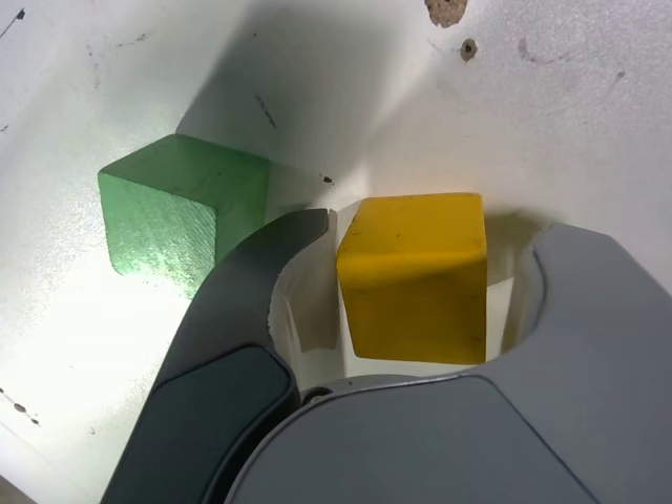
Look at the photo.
A list of the two items meant to run from left to right was accidentally written right to left. Which item heads that mistaken list, the yellow cube @ [412, 259] or the small green solid cube @ [183, 200]? the yellow cube
Which direction, right or left as seen in the image, should the small green solid cube @ [183, 200] be nudged to get it farther from the yellow cube @ [412, 259]? left
